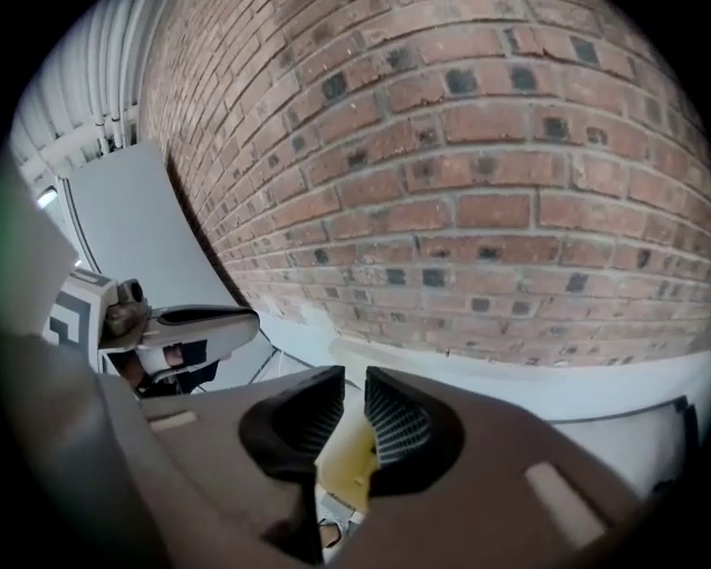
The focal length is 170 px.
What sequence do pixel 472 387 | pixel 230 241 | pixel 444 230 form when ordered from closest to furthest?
pixel 444 230 → pixel 472 387 → pixel 230 241

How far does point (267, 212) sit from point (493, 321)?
597 mm

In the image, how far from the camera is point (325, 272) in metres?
0.44

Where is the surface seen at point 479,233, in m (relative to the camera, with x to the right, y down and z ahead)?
(0.188, -0.077, 0.217)

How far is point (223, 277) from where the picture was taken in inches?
37.16

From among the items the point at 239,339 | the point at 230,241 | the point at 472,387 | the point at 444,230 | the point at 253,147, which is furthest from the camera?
the point at 230,241

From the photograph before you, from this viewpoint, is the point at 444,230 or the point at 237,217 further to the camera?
the point at 237,217

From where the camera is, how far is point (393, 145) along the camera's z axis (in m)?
0.20

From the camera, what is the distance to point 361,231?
31.3 centimetres

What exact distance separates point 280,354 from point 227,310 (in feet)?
3.53

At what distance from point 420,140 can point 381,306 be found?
343 millimetres

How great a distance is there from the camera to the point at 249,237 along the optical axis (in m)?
0.51

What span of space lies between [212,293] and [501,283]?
1.15 metres

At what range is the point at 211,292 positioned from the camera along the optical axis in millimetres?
749

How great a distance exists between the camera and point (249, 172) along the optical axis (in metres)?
0.34

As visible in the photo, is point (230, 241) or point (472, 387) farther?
point (230, 241)

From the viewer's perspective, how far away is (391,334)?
463mm

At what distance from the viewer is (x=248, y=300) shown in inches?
36.78

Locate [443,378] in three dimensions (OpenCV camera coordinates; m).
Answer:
(0.286, 0.307, 0.472)

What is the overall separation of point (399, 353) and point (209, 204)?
920 mm

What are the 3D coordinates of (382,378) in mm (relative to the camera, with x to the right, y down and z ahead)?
(14, 51, 84)

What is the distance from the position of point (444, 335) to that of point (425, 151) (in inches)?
14.86

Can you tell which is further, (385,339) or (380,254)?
(385,339)
